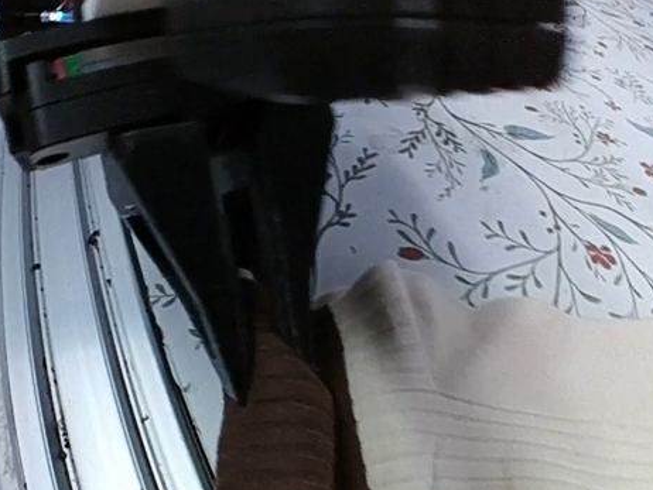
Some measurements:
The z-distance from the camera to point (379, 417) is 131mm.
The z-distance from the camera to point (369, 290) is 158mm.
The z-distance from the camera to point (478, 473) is 134mm.
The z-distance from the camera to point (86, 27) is 86mm.
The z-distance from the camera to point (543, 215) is 209mm.
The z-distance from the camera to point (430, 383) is 143mm.
